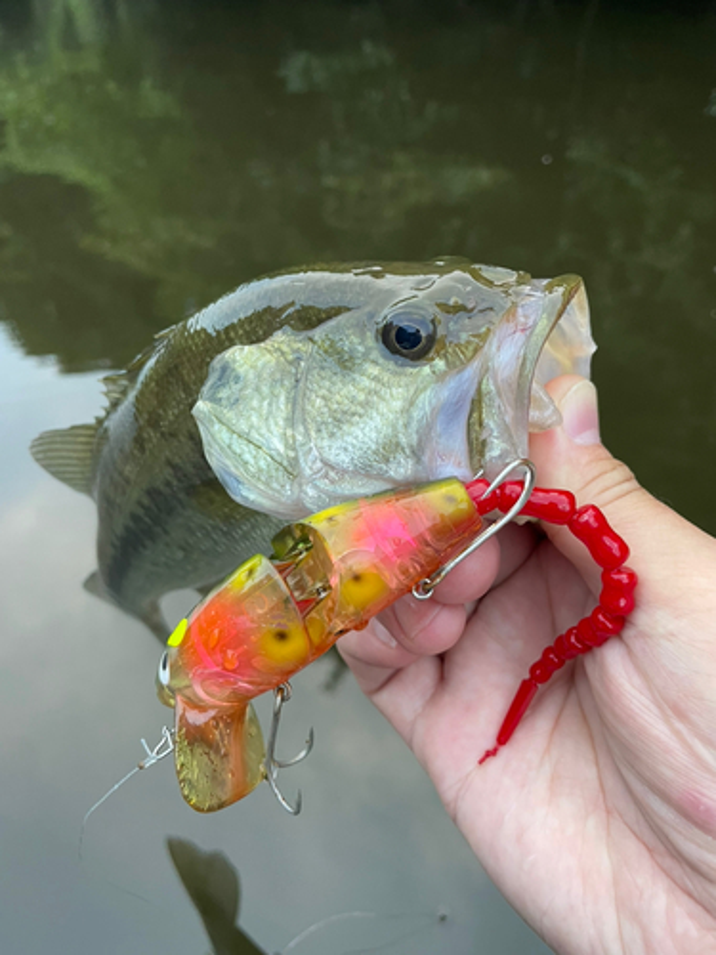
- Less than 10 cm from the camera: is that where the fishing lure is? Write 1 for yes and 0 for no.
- 0
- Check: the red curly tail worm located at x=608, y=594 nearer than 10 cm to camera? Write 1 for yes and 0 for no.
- 0
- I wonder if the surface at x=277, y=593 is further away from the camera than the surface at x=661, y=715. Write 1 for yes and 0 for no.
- 0
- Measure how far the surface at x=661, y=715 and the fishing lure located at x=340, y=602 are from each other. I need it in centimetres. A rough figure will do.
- 10 cm
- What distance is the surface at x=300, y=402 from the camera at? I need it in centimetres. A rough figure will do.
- 24 cm
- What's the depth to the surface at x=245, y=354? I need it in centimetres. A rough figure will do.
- 25 cm
